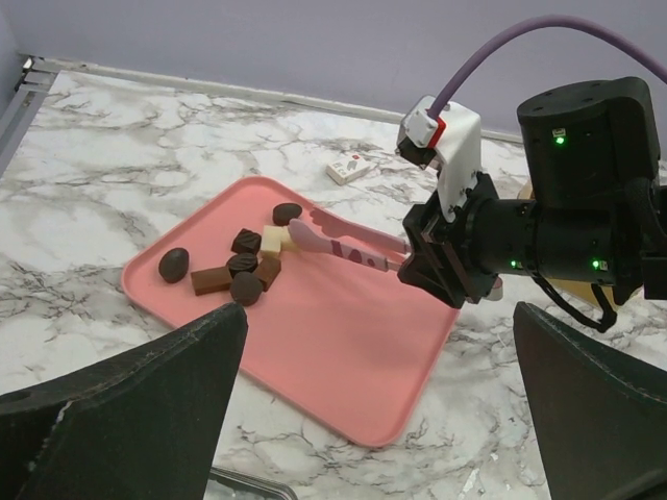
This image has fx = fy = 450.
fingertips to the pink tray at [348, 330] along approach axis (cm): 16.2
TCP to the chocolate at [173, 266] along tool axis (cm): 19.2
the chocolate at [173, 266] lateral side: left
